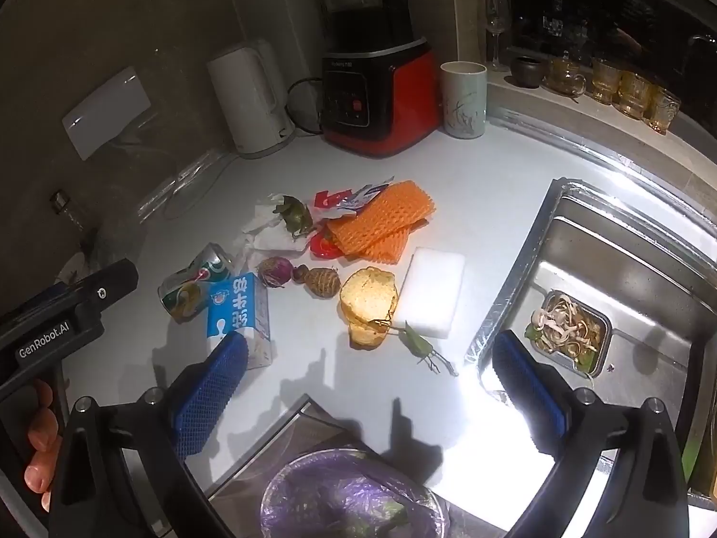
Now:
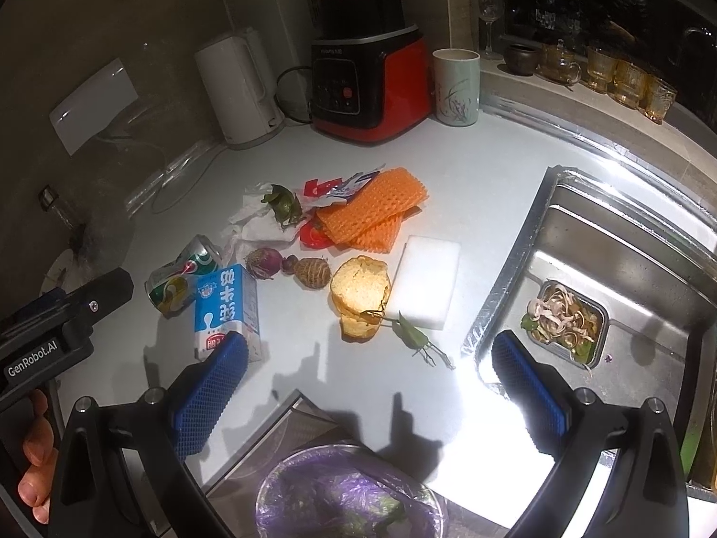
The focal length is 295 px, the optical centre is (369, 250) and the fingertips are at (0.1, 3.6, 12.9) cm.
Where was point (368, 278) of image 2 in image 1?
[376, 288]
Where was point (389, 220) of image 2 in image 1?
[397, 232]
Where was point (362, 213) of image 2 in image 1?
[371, 225]
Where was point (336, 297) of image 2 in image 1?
[345, 306]
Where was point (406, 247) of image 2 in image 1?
[413, 258]
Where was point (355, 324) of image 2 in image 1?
[363, 333]
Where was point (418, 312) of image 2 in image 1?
[423, 321]
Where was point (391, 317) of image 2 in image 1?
[397, 326]
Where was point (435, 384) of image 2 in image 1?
[438, 390]
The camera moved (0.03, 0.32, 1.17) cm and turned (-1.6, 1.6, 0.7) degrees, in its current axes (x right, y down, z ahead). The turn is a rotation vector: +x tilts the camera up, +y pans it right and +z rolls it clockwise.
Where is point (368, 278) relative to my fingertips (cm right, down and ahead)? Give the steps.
Same point in image 1: (376, 288)
Lens distortion: small
Without the rotation = (376, 288) rotated by (1.6, -1.6, -0.7) degrees = (368, 280)
Disparity in y = 280 − 278 = 2 px, too small to triangulate
Depth by eye ≈ 29.7 cm
Right of the camera = (x − centre x) × depth ÷ focal length = (368 − 369) × 29.7 ÷ 295 = -0.1 cm
Down from the camera = (y − centre y) × depth ÷ focal length = (278 − 250) × 29.7 ÷ 295 = 2.8 cm
Offset = (right, down, depth) − fingertips = (-0.1, 2.8, 29.7) − (0.1, 3.6, 12.9) = (-0.2, -0.8, 16.8) cm
Is that point where the fingertips would close? no
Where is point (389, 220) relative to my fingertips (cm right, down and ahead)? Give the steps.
Same point in image 1: (397, 232)
Lens distortion: small
Without the rotation = (397, 232) rotated by (1.6, -1.6, -0.7) degrees = (388, 223)
Disparity in y = 223 − 220 = 3 px, too small to triangulate
Depth by eye ≈ 35.5 cm
Right of the camera = (x − centre x) × depth ÷ focal length = (389 − 369) × 35.5 ÷ 295 = 2.4 cm
Down from the camera = (y − centre y) × depth ÷ focal length = (220 − 250) × 35.5 ÷ 295 = -3.6 cm
Offset = (right, down, depth) − fingertips = (2.4, -3.6, 35.5) − (0.1, 3.6, 12.9) = (2.3, -7.2, 22.6) cm
Is that point where the fingertips would close? no
